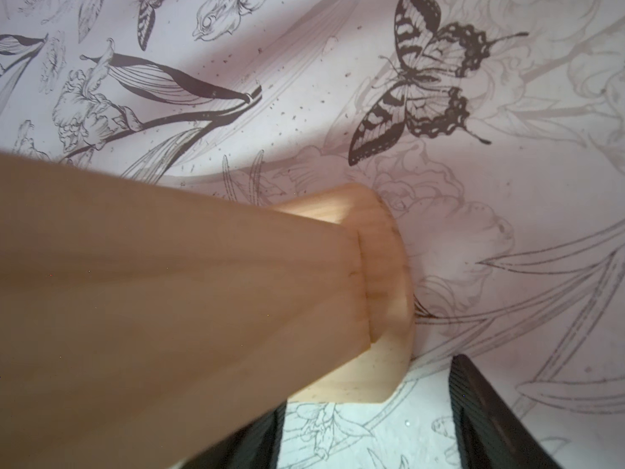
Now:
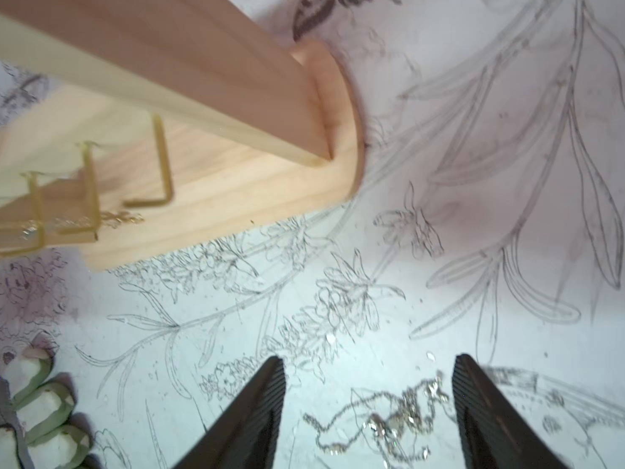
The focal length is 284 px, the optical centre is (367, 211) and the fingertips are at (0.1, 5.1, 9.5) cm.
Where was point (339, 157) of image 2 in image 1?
[385, 338]
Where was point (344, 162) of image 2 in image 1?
[392, 347]
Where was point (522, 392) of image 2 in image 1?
out of view
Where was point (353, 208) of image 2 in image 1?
[398, 396]
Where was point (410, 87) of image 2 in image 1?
[499, 255]
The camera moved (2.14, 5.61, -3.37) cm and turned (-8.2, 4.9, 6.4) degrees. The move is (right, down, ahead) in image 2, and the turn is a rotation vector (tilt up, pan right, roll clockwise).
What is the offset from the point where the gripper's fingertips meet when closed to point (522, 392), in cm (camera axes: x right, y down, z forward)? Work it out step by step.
In image 1: out of view, so can't triangulate
Estimated depth: about 14.2 cm
Right of the camera: about 7.7 cm
Down from the camera: about 8.5 cm
From the fingertips = (right, down, depth) - fingertips = (7.7, 8.5, 14.2) - (0.1, 5.1, 9.5) = (7.6, 3.4, 4.7) cm
Is that point where the fingertips would close? no
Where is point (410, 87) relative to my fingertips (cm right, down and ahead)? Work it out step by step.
In image 1: (499, 255)
Lens distortion: small, but non-square pixels can throw off triangulation
Estimated depth: about 15.4 cm
Right of the camera: about 2.3 cm
Down from the camera: about -6.3 cm
From the fingertips = (right, down, depth) - fingertips = (2.3, -6.3, 15.4) - (0.1, 5.1, 9.5) = (2.2, -11.4, 5.9) cm
Is that point where the fingertips would close? no
